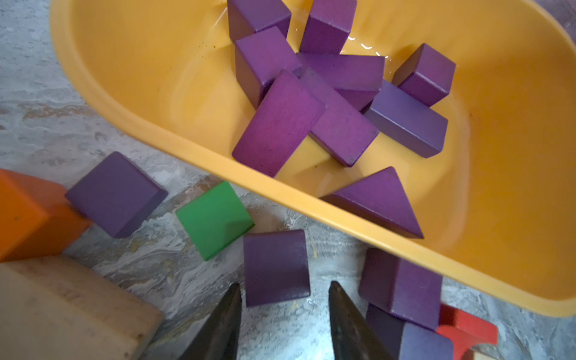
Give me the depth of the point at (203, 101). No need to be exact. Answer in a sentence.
The point at (203, 101) appears at a camera distance of 5 inches.
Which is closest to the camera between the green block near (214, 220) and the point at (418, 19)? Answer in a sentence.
Depth-wise, of the green block near (214, 220) and the point at (418, 19), the nearer is the green block near (214, 220).
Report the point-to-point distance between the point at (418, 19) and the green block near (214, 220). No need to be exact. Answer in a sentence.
Between the point at (418, 19) and the green block near (214, 220), the distance is 7 inches.
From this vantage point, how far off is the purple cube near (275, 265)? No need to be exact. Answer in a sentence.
The estimated depth of the purple cube near (275, 265) from the camera is 4 inches.
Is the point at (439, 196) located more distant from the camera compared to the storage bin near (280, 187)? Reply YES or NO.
YES
